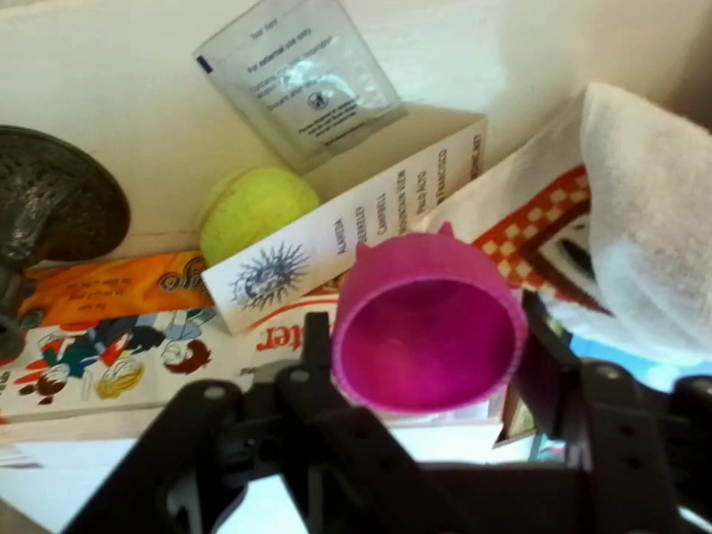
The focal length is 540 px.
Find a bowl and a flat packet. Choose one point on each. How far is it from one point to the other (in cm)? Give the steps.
Bowl: at (424, 357), depth ≈ 18.0 cm
Flat packet: at (302, 82), depth ≈ 23.9 cm
Gap in the image plane ≈ 11.9 cm
Depth gap = 23.9 - 18.0 = 5.9 cm
Total distance = sqrt(gap in the image plane^2 + depth gap^2) = sqrt(11.9^2 + 5.9^2) = 13.3 cm
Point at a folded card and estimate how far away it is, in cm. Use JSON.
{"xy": [357, 215], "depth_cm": 25.2}
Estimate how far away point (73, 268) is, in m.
0.33
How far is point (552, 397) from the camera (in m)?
0.13
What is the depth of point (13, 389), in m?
0.27
